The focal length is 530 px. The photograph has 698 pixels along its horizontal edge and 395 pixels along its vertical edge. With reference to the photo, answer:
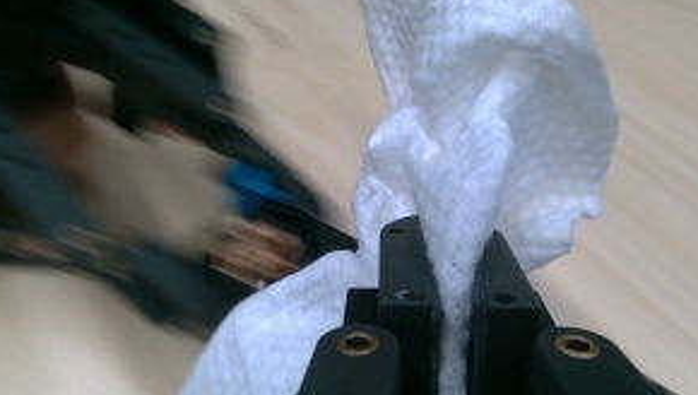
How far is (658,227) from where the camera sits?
0.208 m

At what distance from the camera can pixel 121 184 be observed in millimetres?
227

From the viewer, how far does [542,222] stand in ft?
0.372

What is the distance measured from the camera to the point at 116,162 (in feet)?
0.775

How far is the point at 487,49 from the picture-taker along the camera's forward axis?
9.4 centimetres

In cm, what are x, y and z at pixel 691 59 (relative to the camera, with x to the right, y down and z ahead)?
(19.6, -7.9, 28.8)

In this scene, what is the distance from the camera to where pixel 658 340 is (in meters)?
0.175

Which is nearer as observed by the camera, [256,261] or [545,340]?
[545,340]

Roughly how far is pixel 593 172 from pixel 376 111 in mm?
156

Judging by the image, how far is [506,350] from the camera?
7.2 centimetres

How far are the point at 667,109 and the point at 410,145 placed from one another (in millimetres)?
217

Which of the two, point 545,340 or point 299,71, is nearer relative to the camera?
point 545,340

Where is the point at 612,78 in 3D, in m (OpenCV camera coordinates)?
(0.143, -0.064, 0.276)

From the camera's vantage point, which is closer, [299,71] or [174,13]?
[174,13]

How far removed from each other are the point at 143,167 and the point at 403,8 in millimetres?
154

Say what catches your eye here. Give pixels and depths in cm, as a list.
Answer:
- crumpled white textured wet wipe [501,128]: 9.0 cm

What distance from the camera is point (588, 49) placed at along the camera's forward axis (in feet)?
0.299

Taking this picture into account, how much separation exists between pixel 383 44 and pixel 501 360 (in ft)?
0.291
